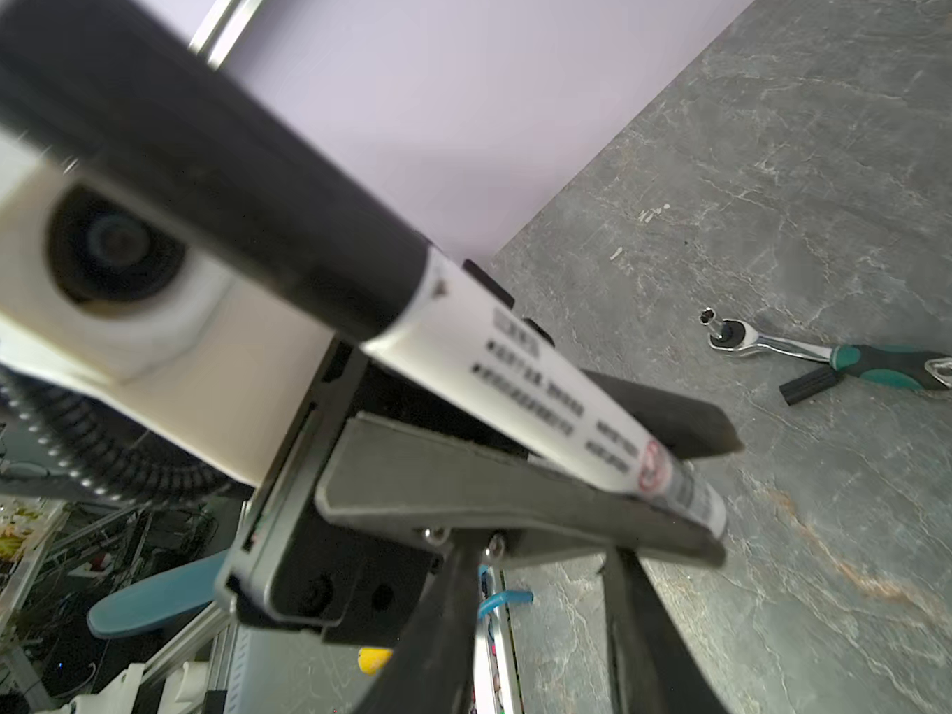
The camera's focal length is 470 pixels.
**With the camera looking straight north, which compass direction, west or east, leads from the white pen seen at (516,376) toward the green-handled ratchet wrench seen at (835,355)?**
East.

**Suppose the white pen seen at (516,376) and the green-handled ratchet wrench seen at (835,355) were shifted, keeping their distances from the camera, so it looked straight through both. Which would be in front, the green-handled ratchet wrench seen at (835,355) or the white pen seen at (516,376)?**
The white pen.

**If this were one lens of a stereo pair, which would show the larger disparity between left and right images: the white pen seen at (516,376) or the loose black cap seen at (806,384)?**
The white pen.

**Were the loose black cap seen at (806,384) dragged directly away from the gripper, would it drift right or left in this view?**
Right.

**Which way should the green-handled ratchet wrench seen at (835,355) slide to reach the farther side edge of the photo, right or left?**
Left.

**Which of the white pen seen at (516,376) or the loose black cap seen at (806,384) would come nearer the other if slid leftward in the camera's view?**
The loose black cap.

